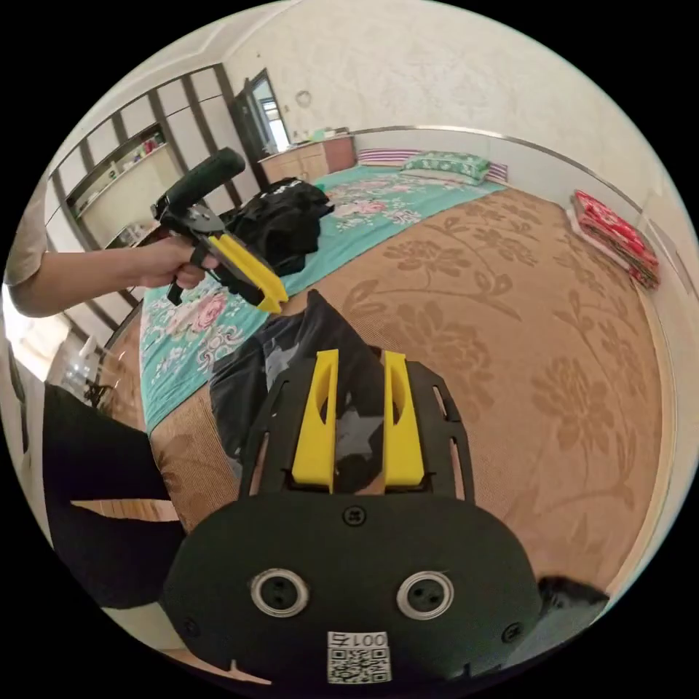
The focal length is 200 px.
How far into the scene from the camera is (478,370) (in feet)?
0.941

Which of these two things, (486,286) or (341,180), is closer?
(486,286)

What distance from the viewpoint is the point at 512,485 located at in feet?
0.616

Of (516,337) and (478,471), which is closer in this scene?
(478,471)

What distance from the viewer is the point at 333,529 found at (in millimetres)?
41

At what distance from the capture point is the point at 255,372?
30.7cm

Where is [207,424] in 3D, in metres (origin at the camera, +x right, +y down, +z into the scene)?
(-0.261, 0.122, 0.301)

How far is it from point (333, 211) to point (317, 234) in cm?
23.5

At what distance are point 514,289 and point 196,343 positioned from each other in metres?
0.772

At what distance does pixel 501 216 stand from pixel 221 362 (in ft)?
3.460

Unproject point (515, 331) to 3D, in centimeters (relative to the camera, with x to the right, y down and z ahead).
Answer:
(30.2, -4.6, 31.0)

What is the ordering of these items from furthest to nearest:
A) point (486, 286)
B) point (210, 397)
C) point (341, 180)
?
1. point (341, 180)
2. point (486, 286)
3. point (210, 397)

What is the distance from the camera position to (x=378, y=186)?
890 millimetres

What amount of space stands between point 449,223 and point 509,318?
17.66 inches

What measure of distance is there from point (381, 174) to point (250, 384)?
160.7cm

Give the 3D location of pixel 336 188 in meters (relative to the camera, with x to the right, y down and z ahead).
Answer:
(-0.098, -0.986, 0.970)

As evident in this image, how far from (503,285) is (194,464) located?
2.364ft

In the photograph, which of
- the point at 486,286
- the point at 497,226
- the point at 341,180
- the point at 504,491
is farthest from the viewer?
the point at 341,180

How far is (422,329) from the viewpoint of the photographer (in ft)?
1.140

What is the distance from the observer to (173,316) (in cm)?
53.2

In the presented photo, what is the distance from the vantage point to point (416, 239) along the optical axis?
1.724ft

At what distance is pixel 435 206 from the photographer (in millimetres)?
654

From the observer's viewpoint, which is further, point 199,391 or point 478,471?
point 199,391
